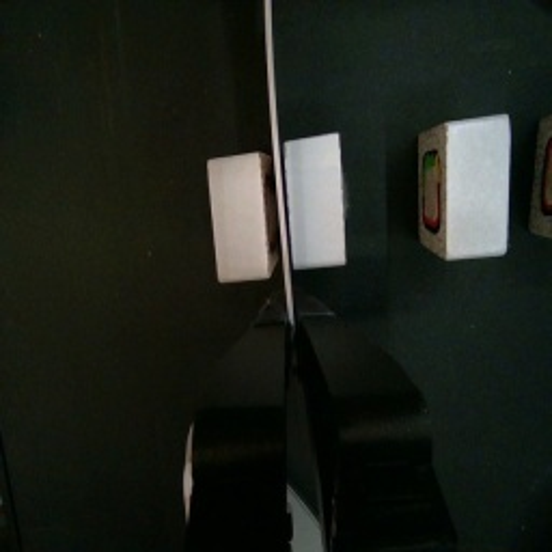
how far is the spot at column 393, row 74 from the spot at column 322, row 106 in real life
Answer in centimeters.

3.6 centimeters

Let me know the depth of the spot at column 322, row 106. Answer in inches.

6.7 inches

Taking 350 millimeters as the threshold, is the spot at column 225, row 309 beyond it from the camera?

No

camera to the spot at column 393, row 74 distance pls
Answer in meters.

0.164 meters

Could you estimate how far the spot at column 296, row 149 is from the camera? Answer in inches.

5.0 inches

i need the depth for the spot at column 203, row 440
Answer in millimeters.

72 millimeters

